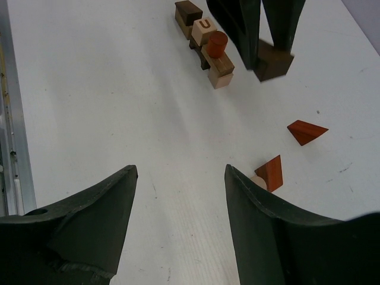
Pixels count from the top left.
> I'm curious how wide the red-brown cylinder at (x=217, y=44) is. Roughly is fine. Answer in a sentence.
The breadth of the red-brown cylinder at (x=217, y=44) is about 3 cm.
> Guess how far the red-brown cylinder at (x=217, y=44) is from the lens. Roughly is fine. Answer in a sentence.
Looking through the camera, the red-brown cylinder at (x=217, y=44) is about 35 cm away.
> distance camera the dark block at (x=189, y=11)
Roughly is fine. Answer in a sentence.
The dark block at (x=189, y=11) has a depth from the camera of 40 cm.
> Give me the direct distance from the dark block at (x=189, y=11) to the tan block at (x=223, y=82). Roughly is fine. Answer in a sentence.
The dark block at (x=189, y=11) and the tan block at (x=223, y=82) are 14 cm apart.
